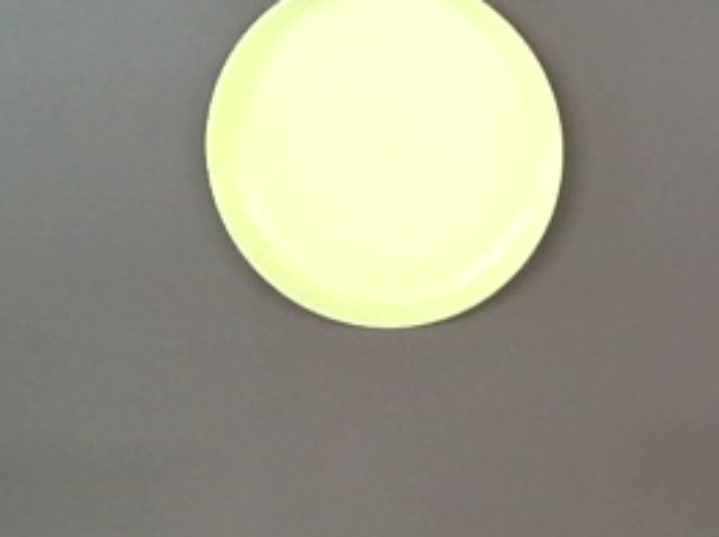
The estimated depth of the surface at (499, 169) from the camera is 56.3 cm.
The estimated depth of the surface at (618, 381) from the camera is 57.8 cm.
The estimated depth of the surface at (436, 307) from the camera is 57.6 cm.
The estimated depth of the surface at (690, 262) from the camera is 56.1 cm.
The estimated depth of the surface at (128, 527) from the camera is 63.3 cm.
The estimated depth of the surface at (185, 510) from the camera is 62.7 cm.
